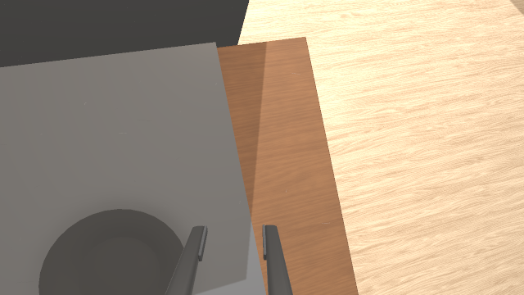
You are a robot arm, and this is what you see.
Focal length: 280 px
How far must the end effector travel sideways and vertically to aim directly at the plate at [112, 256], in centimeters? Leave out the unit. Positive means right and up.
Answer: [-17.0, -18.6]
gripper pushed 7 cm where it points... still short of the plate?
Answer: yes
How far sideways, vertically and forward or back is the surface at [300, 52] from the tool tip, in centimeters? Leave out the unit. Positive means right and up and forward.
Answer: [8.0, 2.8, 32.7]
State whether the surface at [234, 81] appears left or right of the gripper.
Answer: left
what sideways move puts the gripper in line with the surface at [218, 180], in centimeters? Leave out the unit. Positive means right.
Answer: -4.1
